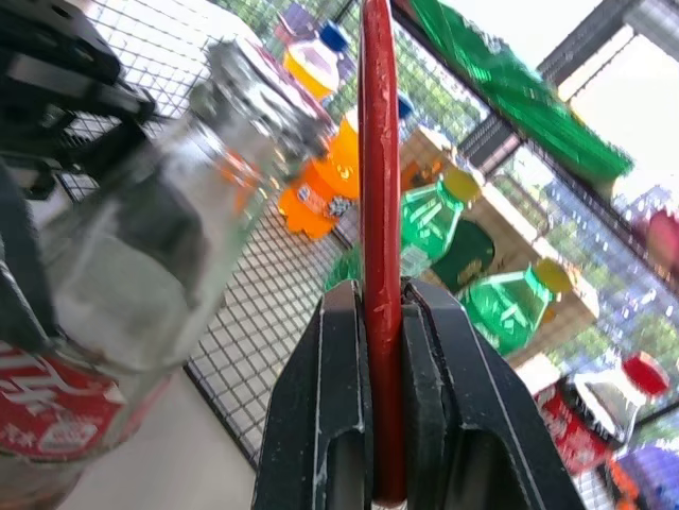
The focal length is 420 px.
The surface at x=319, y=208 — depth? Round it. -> 39 cm.
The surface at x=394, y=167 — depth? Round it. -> 7 cm.
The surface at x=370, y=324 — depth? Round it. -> 7 cm.
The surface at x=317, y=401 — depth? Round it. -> 6 cm.
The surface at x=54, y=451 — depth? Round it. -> 12 cm.
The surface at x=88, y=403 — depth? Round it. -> 11 cm.
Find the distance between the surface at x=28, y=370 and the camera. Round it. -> 10 cm.
